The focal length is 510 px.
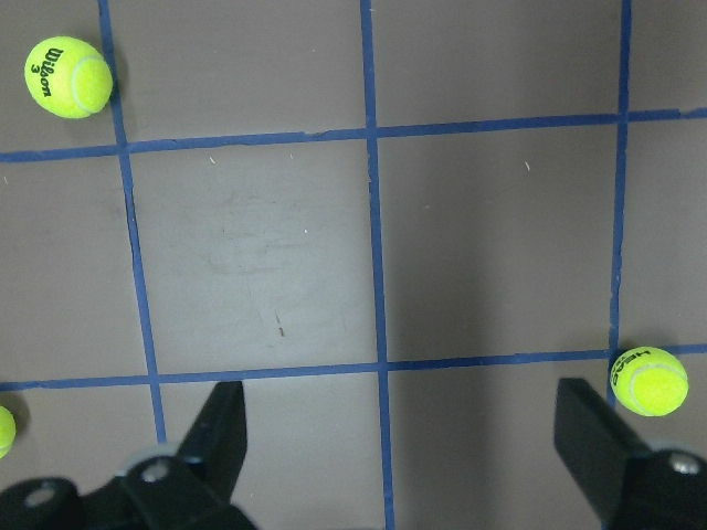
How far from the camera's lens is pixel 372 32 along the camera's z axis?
1.570 ft

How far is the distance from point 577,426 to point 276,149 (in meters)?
0.417

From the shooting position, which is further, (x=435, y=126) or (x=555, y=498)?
(x=555, y=498)

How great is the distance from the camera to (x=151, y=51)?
0.480 meters

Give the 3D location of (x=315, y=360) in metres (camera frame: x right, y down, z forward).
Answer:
(-0.042, 0.096, 0.525)

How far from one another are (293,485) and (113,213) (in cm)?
33.5

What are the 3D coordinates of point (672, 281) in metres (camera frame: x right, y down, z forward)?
(0.317, 0.014, 0.513)

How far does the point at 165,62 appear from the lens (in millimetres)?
482

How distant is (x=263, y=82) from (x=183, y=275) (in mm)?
204

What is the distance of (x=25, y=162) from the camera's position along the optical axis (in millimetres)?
495

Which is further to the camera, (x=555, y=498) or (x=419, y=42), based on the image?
(x=555, y=498)

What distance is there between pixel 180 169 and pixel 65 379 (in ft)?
0.818

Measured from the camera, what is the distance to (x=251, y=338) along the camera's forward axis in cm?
52.2

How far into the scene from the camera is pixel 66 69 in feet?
1.385

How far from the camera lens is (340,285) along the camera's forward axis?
1.685 feet

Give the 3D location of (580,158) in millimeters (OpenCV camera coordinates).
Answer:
(217, -105, 497)

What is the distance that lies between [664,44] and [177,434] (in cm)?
62.0

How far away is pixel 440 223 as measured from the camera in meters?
0.504

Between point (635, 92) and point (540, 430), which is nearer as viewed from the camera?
point (635, 92)

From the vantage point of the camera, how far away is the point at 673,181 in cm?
50.0

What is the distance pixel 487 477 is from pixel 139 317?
399 millimetres
